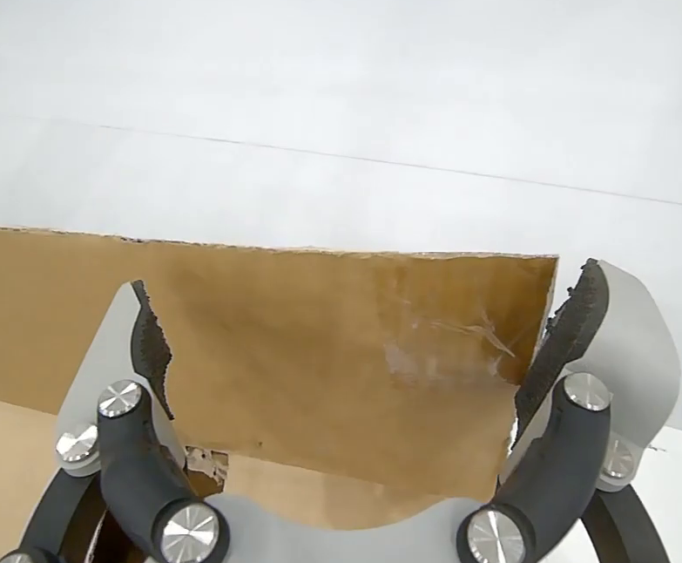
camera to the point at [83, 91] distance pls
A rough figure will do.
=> 159 cm
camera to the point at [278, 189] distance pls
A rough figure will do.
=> 122 cm
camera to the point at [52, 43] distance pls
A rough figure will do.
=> 176 cm
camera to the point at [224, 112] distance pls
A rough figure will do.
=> 138 cm
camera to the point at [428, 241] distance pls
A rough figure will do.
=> 106 cm
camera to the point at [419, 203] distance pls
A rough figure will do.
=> 110 cm
